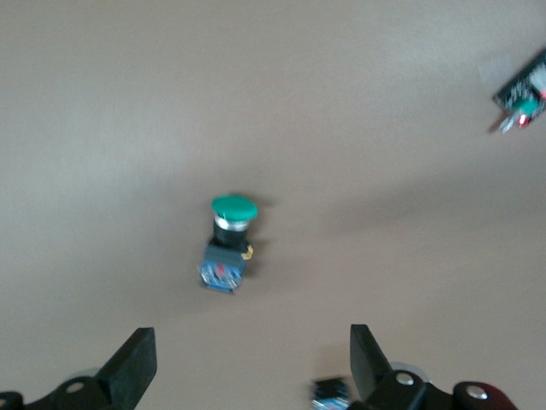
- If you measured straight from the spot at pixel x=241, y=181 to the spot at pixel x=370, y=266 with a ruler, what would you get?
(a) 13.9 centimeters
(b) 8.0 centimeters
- (a) 13.9 centimeters
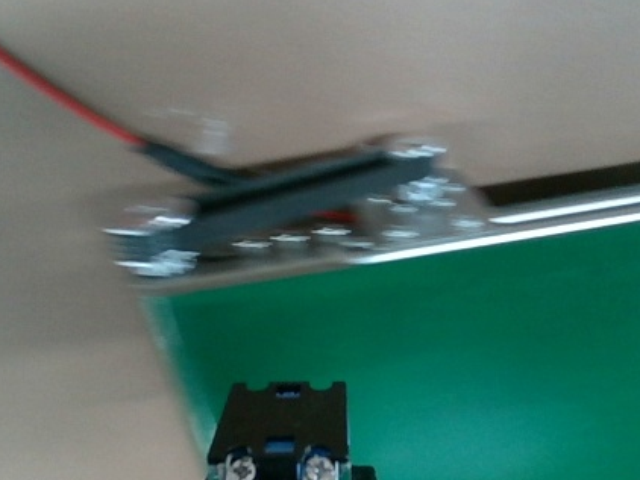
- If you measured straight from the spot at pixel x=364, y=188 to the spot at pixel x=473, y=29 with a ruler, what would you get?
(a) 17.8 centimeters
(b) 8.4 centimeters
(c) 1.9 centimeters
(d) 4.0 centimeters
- (b) 8.4 centimeters
